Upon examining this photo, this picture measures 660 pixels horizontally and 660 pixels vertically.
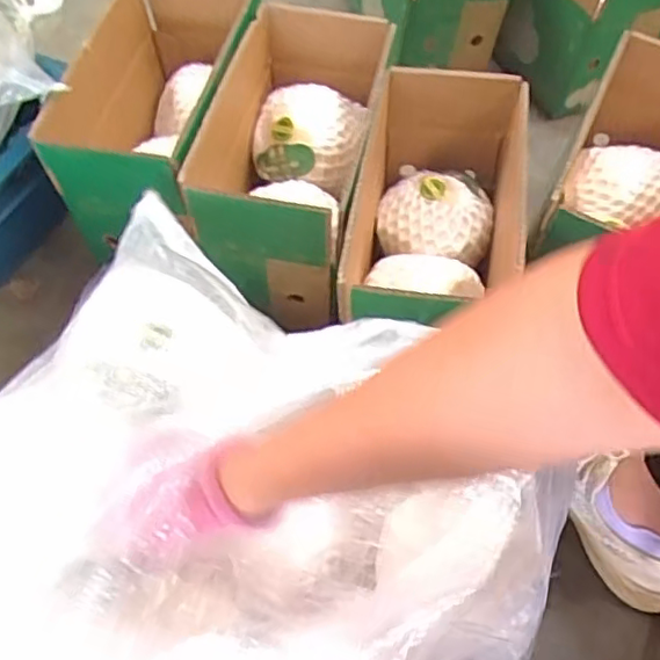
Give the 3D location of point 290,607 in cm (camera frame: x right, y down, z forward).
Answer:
(-3.0, 21.3, 53.3)

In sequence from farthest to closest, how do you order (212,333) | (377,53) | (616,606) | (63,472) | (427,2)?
1. (427,2)
2. (377,53)
3. (616,606)
4. (212,333)
5. (63,472)

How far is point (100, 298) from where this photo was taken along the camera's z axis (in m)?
0.558

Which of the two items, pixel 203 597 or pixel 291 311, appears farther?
pixel 291 311

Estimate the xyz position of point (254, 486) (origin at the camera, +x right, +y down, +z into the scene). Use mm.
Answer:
(-41, 86, 381)

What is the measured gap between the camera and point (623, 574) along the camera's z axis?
624 mm

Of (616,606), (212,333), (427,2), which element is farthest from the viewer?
(427,2)

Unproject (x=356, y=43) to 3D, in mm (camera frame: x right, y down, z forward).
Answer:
(28, -303, 740)

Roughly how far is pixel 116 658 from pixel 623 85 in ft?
2.392

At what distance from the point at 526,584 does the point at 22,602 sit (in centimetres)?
34.9

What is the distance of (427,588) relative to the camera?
43.0cm

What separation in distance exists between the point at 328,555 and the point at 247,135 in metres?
0.473

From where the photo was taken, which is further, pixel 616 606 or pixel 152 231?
pixel 616 606

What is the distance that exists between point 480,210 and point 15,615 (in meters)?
0.550

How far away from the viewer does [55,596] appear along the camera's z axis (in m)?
0.487

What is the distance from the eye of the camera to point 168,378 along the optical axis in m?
0.548

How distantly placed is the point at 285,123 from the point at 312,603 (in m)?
0.467

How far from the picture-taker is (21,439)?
488mm

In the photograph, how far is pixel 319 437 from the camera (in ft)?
1.173

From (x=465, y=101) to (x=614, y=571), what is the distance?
1.561 feet

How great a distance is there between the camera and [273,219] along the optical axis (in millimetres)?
611

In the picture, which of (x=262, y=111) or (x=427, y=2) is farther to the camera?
(x=427, y=2)

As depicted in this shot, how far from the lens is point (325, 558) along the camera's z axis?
1.789 feet
